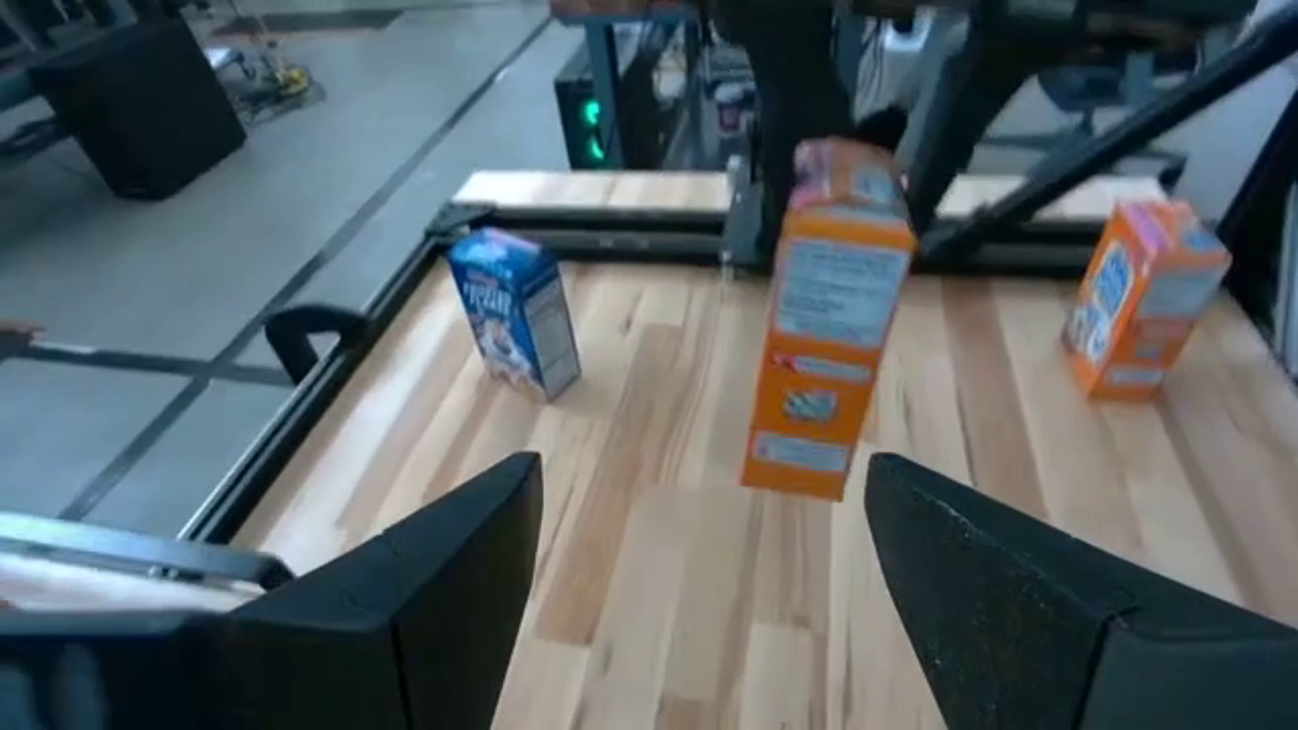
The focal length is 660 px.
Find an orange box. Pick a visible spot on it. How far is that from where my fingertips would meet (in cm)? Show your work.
Where the fingertips would meet: pixel (714, 485), depth ≈ 11.0 cm
Orange box: pixel (1161, 262), depth ≈ 39.5 cm
Forward = object depth - fingertip depth = 39.5 - 11.0 = 28.5 cm
Right of the fingertips ≈ 29.9 cm
Down from the fingertips ≈ -8.5 cm
Straight-line distance = √(forward² + right² + down²) = √(28.5² + 29.9² + (-8.5)²) = 42.2 cm
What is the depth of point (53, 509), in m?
1.671
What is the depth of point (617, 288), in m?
0.632
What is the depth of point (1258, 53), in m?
0.431
